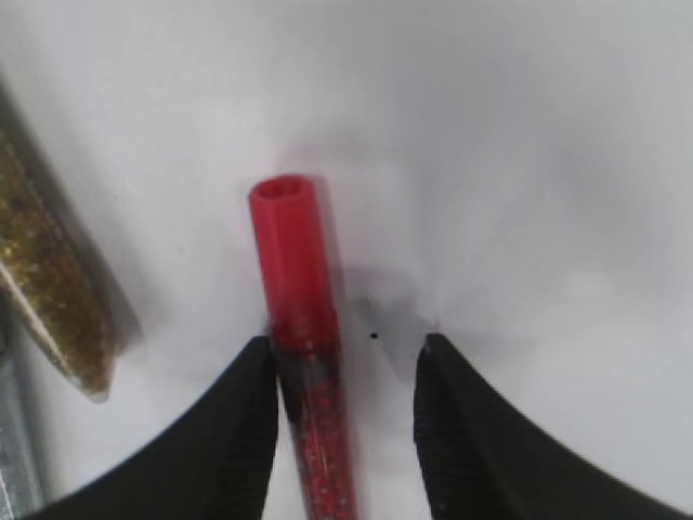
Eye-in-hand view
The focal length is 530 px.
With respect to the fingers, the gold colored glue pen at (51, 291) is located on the left.
